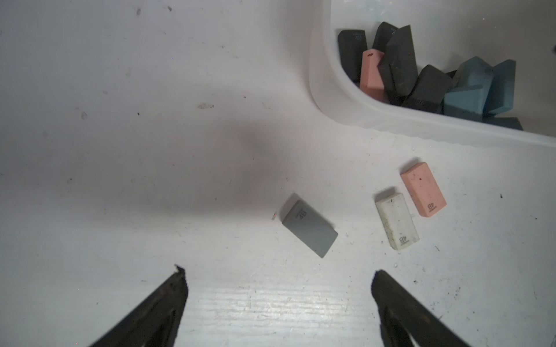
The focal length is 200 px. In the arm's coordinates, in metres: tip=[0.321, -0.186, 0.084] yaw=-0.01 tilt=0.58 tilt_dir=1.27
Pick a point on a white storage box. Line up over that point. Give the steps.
White storage box: pixel (460, 29)
Spot straight below the gripper: (260, 239)
Offset right in the picture ≈ 0.218 m
Offset up in the picture ≈ 0.203 m
Picture right, in the arm's axes = (cos(yaw), sin(yaw)) = (cos(-0.01), sin(-0.01)) = (1.000, -0.010)
Picture up, in the arm's axes = (-sin(yaw), cos(yaw)) = (0.010, 1.000)
Move = offset right × picture right + offset up × picture up = 0.218 × (1.000, -0.010) + 0.203 × (0.010, 1.000) = (0.220, 0.201) m
Goal = tip + move = (0.321, -0.186) + (0.220, 0.201) = (0.541, 0.015) m
Distance to move = √(0.220² + 0.201²) = 0.298 m
Lined up before moving (within 0.02 m)? 0.298 ≥ 0.02, so no
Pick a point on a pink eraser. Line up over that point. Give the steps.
Pink eraser: pixel (425, 193)
Spot straight below the gripper: (260, 239)
Offset right in the picture ≈ 0.156 m
Offset up in the picture ≈ 0.036 m
Picture right, in the arm's axes = (cos(yaw), sin(yaw)) = (cos(-0.01), sin(-0.01)) = (1.000, -0.010)
Picture up, in the arm's axes = (-sin(yaw), cos(yaw)) = (0.010, 1.000)
Move = offset right × picture right + offset up × picture up = 0.156 × (1.000, -0.010) + 0.036 × (0.010, 1.000) = (0.156, 0.034) m
Goal = tip + move = (0.321, -0.186) + (0.156, 0.034) = (0.477, -0.152) m
Distance to move = √(0.156² + 0.034²) = 0.160 m
Lined up before moving (within 0.02 m)? 0.160 ≥ 0.02, so no
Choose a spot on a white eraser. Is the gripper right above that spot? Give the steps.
White eraser: pixel (396, 221)
Spot straight below the gripper: (260, 239)
Offset right in the picture ≈ 0.124 m
Offset up in the picture ≈ 0.012 m
Picture right, in the arm's axes = (cos(yaw), sin(yaw)) = (cos(-0.01), sin(-0.01)) = (1.000, -0.010)
Picture up, in the arm's axes = (-sin(yaw), cos(yaw)) = (0.010, 1.000)
Move = offset right × picture right + offset up × picture up = 0.124 × (1.000, -0.010) + 0.012 × (0.010, 1.000) = (0.124, 0.011) m
Goal = tip + move = (0.321, -0.186) + (0.124, 0.011) = (0.445, -0.175) m
Distance to move = √(0.124² + 0.011²) = 0.124 m
Lined up (within 0.02 m)? 0.124 ≥ 0.02, so no
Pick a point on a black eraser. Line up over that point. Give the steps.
Black eraser: pixel (352, 40)
Spot straight below the gripper: (260, 239)
Offset right in the picture ≈ 0.083 m
Offset up in the picture ≈ 0.169 m
Picture right, in the arm's axes = (cos(yaw), sin(yaw)) = (cos(-0.01), sin(-0.01)) = (1.000, -0.010)
Picture up, in the arm's axes = (-sin(yaw), cos(yaw)) = (0.010, 1.000)
Move = offset right × picture right + offset up × picture up = 0.083 × (1.000, -0.010) + 0.169 × (0.010, 1.000) = (0.085, 0.168) m
Goal = tip + move = (0.321, -0.186) + (0.085, 0.168) = (0.406, -0.018) m
Distance to move = √(0.085² + 0.168²) = 0.188 m
Lined up before moving (within 0.02 m)? 0.188 ≥ 0.02, so no
